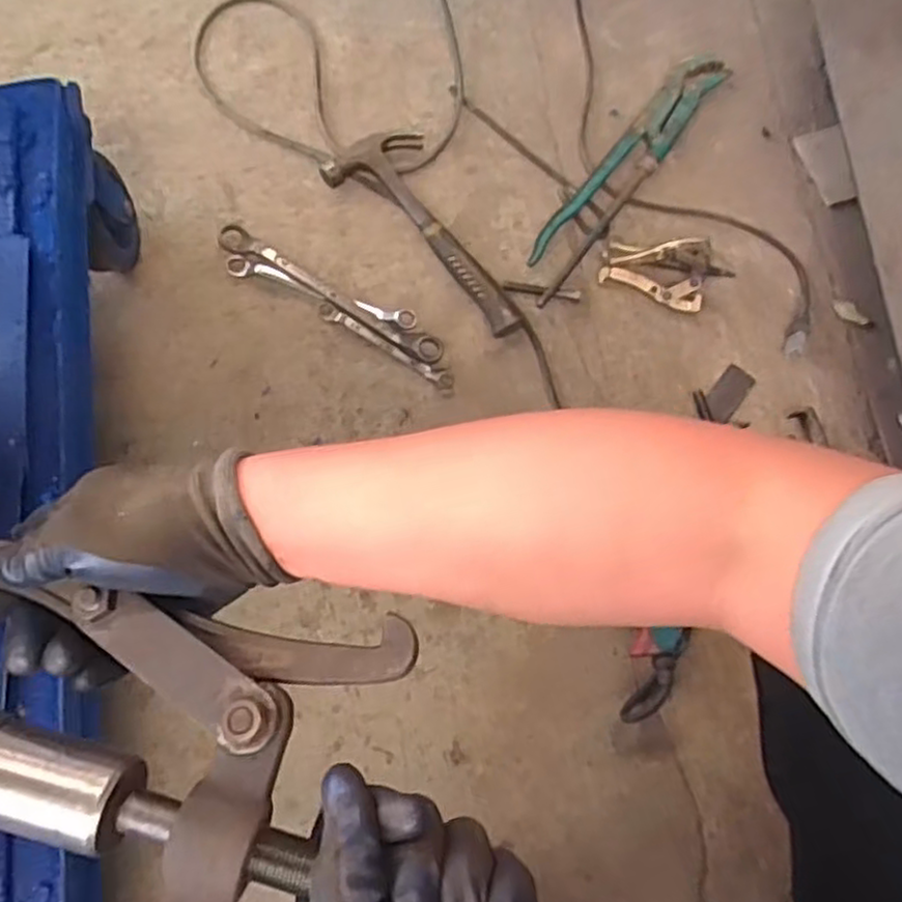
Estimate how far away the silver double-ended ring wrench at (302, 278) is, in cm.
91.1
